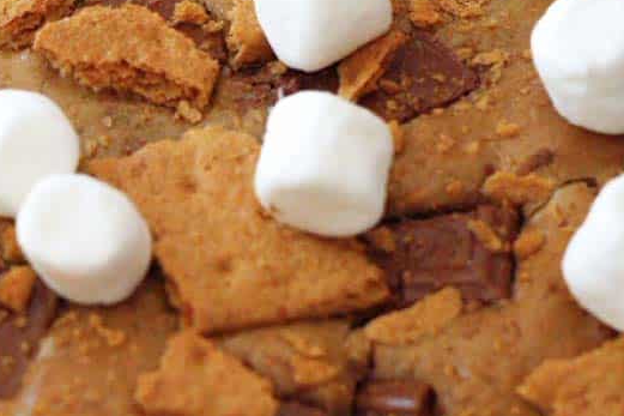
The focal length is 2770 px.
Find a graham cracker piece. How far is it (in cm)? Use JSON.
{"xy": [237, 239], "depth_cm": 25.3}
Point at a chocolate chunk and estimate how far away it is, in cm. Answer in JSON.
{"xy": [0, 330], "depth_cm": 25.1}
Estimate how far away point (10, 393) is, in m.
0.249
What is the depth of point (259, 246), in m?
0.253
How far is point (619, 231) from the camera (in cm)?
24.6
